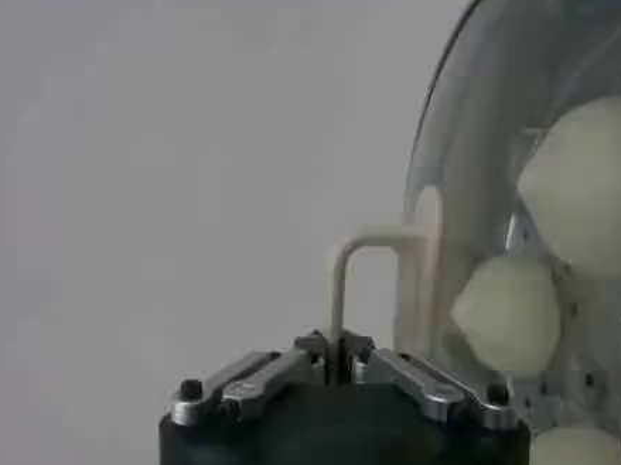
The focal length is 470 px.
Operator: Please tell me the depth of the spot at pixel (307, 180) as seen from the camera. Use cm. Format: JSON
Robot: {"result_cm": 53}
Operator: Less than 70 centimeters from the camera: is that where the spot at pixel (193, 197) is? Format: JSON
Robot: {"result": true}
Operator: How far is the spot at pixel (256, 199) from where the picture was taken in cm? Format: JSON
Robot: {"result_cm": 53}
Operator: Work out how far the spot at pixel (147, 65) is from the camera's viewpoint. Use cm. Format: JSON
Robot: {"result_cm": 50}
